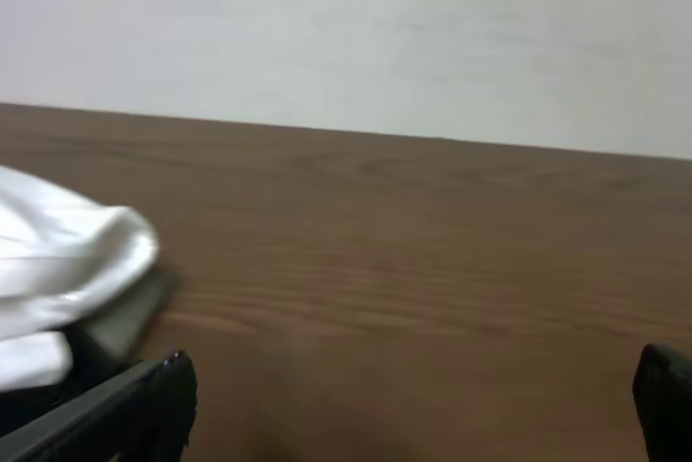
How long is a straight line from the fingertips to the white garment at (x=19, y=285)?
194 mm in a straight line.
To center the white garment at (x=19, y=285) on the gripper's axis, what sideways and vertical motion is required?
Move the gripper 166 mm left and 44 mm down.
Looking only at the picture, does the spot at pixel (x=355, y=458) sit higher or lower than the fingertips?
In the picture, the spot at pixel (x=355, y=458) appears lower than the fingertips.
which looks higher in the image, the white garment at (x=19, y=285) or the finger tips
The white garment at (x=19, y=285) is higher in the image.
